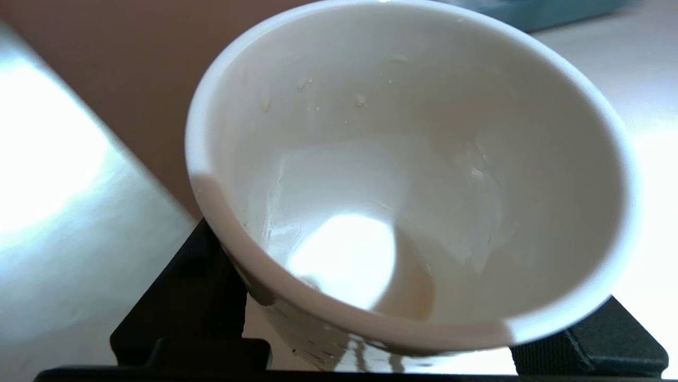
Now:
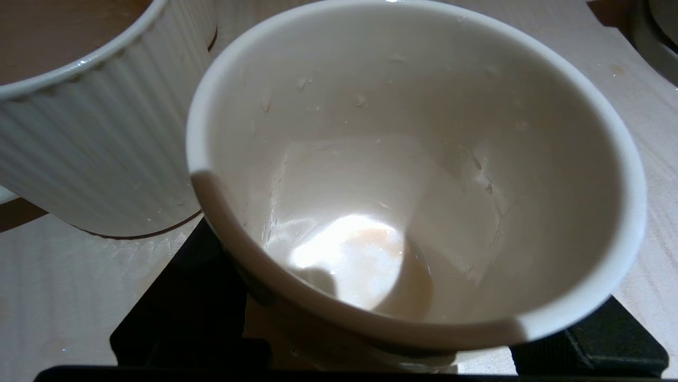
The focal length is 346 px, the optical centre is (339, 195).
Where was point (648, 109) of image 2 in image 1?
out of view
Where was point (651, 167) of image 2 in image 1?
out of view
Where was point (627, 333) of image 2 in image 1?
on the gripper
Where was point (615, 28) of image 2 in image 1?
out of view
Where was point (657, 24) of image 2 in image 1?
out of view
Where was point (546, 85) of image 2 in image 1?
on the gripper
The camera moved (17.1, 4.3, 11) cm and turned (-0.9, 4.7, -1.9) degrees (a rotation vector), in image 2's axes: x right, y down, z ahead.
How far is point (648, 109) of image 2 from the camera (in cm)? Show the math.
Match in image 1: out of view, so can't triangulate
Depth: about 23.7 cm
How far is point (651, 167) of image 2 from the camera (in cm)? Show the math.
Match in image 1: out of view, so can't triangulate
Depth: about 21.7 cm
